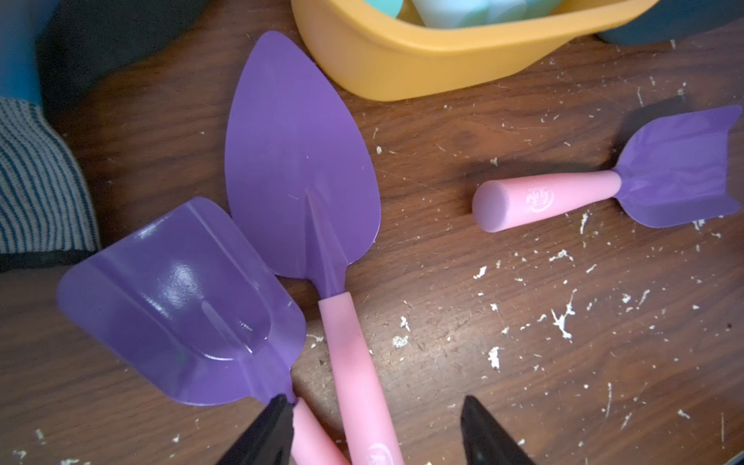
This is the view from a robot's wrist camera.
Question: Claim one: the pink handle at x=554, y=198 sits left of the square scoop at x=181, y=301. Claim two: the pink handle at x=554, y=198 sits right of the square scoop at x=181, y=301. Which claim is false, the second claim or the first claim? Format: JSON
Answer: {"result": "the first claim"}

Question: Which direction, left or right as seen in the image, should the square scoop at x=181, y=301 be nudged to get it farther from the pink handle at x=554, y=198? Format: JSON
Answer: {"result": "left"}

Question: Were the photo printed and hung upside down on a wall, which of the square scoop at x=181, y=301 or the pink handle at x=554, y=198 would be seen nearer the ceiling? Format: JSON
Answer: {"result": "the square scoop"}

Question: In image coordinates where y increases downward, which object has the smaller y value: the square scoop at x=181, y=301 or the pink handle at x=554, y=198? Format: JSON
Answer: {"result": "the pink handle"}

